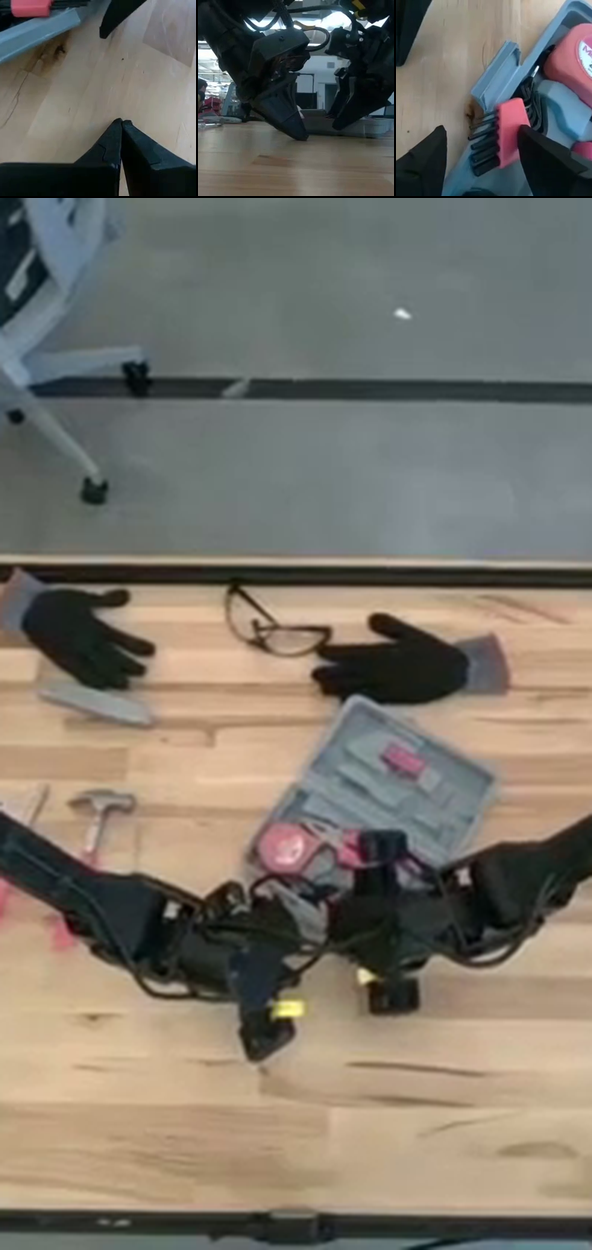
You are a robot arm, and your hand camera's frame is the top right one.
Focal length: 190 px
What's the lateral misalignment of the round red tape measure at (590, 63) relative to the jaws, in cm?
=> Looks like 6.9 cm right.
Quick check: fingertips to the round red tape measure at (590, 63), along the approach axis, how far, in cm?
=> 2.7 cm more.
